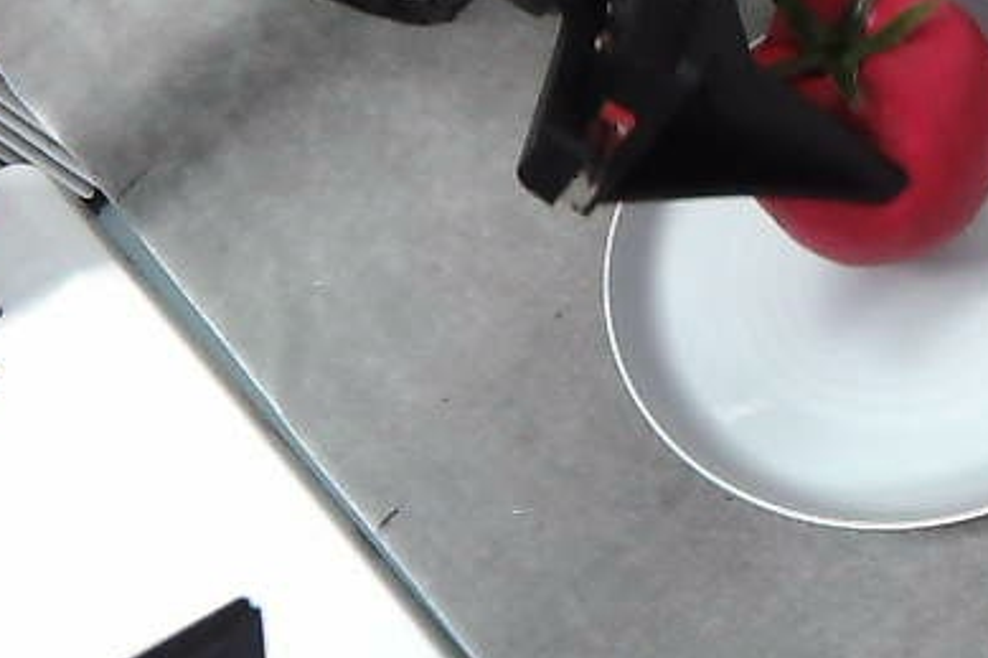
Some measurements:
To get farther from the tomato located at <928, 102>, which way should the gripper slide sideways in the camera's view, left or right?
Left.

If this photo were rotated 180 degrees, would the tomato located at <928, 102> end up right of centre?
No.

